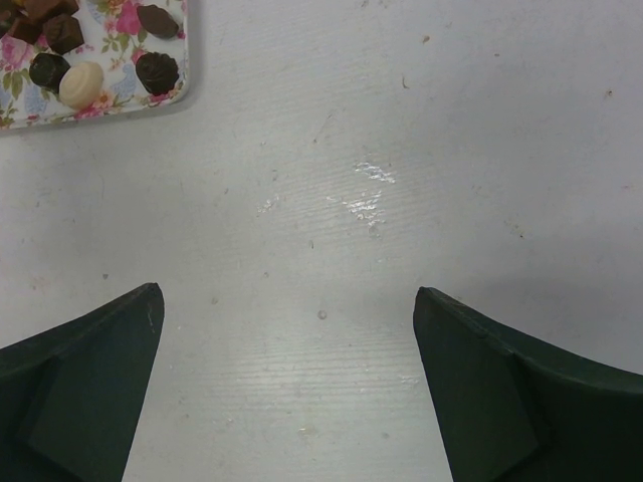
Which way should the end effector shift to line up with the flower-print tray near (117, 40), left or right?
left
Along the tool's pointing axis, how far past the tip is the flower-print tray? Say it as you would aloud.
two hundred forty millimetres
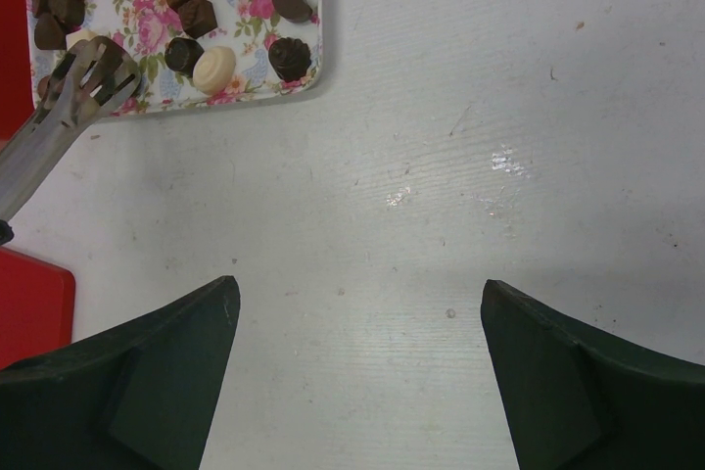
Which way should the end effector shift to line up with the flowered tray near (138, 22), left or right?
left
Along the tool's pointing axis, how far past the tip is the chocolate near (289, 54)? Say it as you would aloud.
one hundred ninety-eight millimetres
